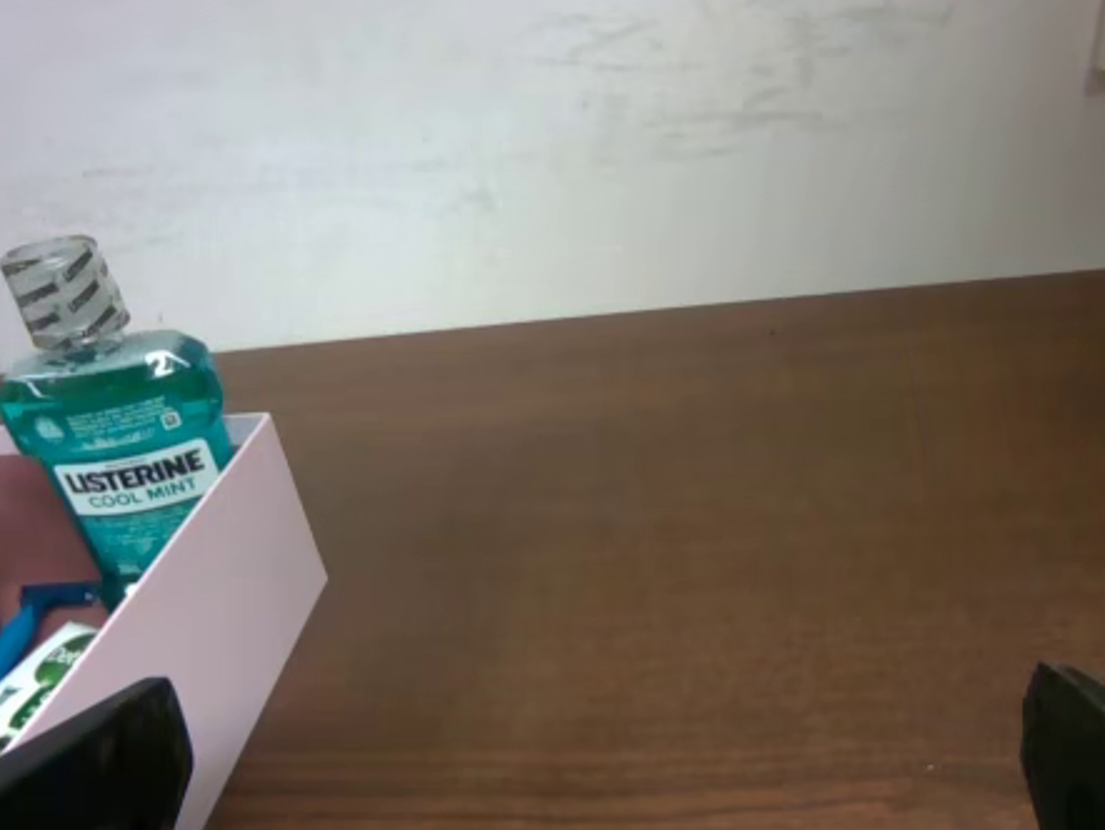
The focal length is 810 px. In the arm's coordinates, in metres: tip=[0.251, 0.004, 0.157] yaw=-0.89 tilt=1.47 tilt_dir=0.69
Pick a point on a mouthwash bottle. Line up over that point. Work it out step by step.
Mouthwash bottle: at (108, 403)
Spot straight below the gripper: below the image
Gap right in the image: about -0.180 m
Gap up in the image: about 0.197 m
Image right, in the arm's axes = (cos(yaw), sin(yaw)) = (cos(-0.89), sin(-0.89)) = (0.629, -0.777)
Image up, in the arm's axes = (-sin(yaw), cos(yaw)) = (0.777, 0.629)
Move = gap right * image right + gap up * image up = -0.180 * (0.629, -0.777) + 0.197 * (0.777, 0.629) = (0.040, 0.264) m
Target = tip + move = (0.251, 0.004) + (0.040, 0.264) = (0.291, 0.268) m
Distance to move = sqrt(0.040^2 + 0.264^2) = 0.267 m
Lined up before the move (within 0.02 m)? 0.267 >= 0.02, so no
